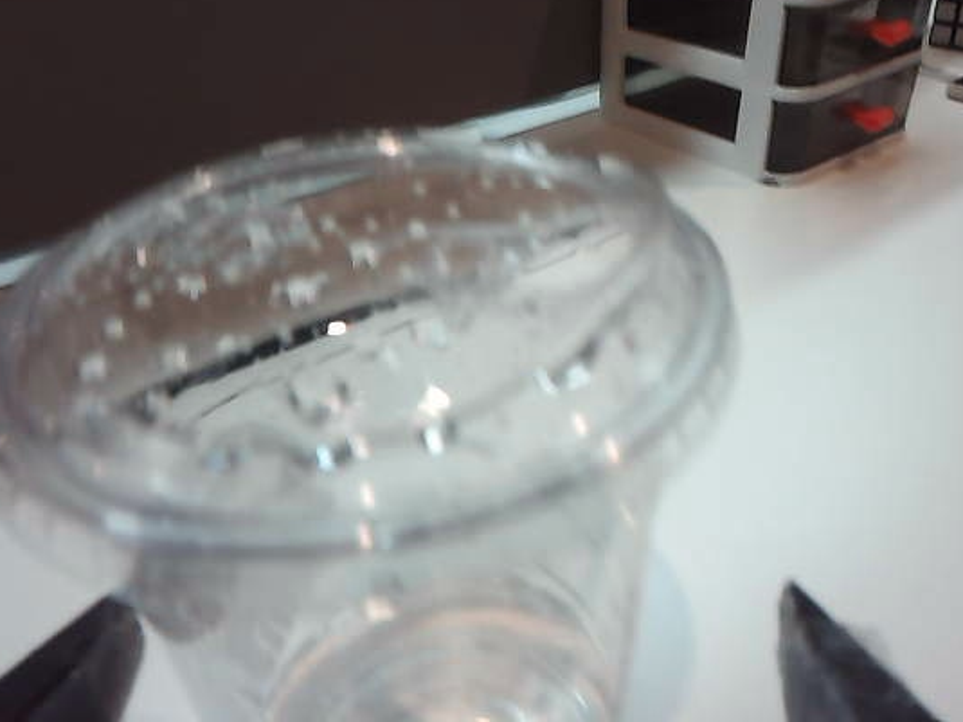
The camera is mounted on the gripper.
Input: Find the left/right offset of the cup at <357, 398> relative to the tips of the gripper.
Output: About 6.1 cm to the left, I think.
Input: How much farther forward along the approach axis is the cup at <357, 398> than the fingertips?
Output: Roughly 19.0 cm.
